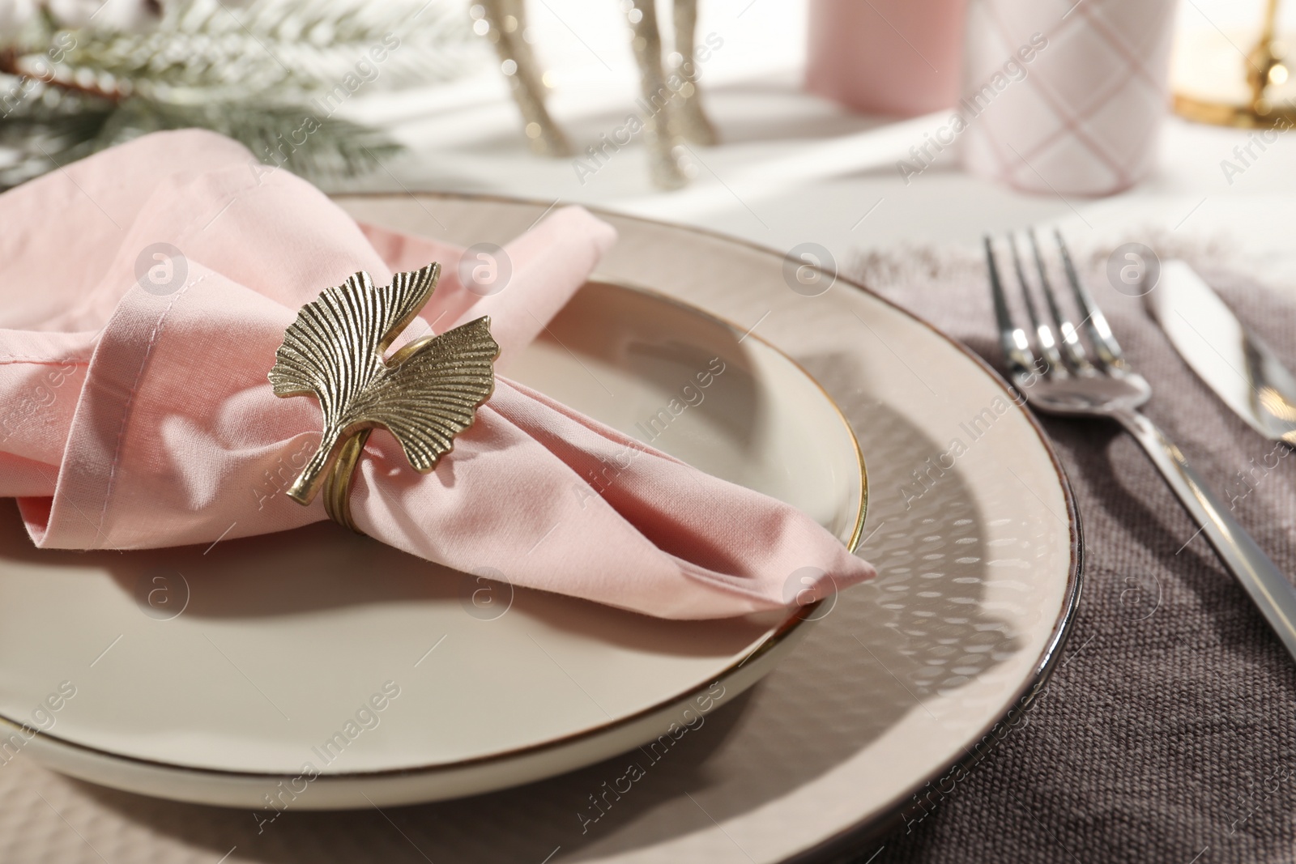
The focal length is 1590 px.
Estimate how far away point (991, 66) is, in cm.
58.3
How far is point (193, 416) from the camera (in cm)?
35.4
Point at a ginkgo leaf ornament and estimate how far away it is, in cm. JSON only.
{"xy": [377, 380], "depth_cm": 35.2}
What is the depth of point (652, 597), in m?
0.327
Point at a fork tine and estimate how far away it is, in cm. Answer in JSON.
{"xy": [1060, 317], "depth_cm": 48.3}
